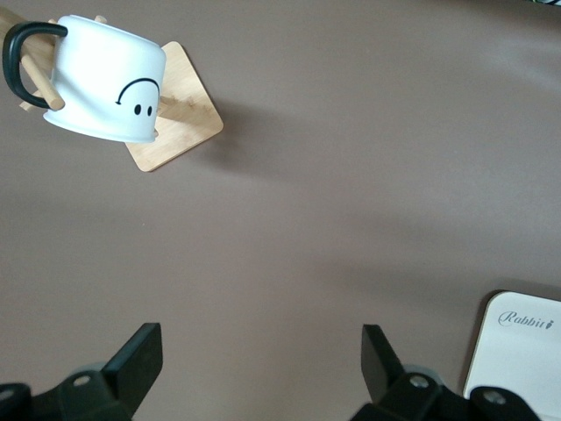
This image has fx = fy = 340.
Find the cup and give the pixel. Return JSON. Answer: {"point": [106, 79]}
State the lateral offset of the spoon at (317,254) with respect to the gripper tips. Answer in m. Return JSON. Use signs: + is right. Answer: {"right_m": null}
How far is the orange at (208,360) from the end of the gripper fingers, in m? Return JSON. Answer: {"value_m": null}
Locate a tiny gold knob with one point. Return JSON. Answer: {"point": null}
